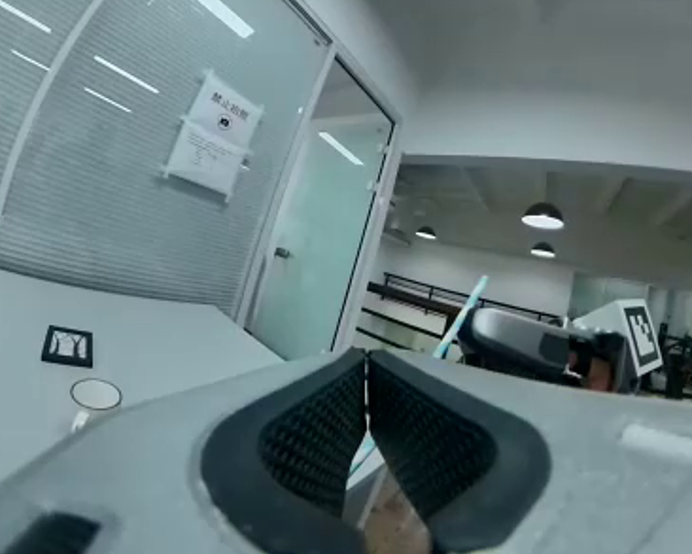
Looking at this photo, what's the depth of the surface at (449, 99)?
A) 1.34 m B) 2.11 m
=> B) 2.11 m
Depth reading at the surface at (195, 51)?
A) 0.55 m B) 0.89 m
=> B) 0.89 m
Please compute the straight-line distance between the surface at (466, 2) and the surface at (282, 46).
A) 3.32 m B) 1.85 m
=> B) 1.85 m
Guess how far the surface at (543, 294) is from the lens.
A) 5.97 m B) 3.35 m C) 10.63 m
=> A) 5.97 m
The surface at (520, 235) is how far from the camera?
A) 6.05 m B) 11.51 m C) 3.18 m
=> A) 6.05 m
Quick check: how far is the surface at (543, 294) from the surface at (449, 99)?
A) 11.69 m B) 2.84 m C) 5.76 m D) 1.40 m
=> C) 5.76 m
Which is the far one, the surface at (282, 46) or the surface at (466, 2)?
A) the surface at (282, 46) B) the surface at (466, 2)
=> B) the surface at (466, 2)
